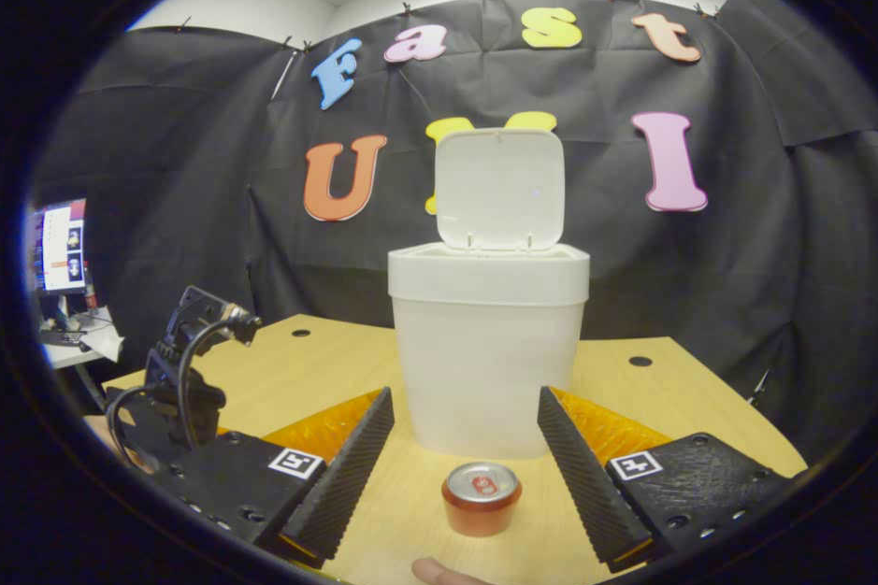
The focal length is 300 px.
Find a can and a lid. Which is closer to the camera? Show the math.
Can: pixel (482, 488), depth ≈ 17.1 cm
Lid: pixel (499, 165), depth ≈ 41.4 cm
Compare the depths: 17.1 < 41.4
Closer to the camera: can
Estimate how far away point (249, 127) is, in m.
0.826
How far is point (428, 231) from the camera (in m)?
0.776
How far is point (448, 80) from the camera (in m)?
0.745
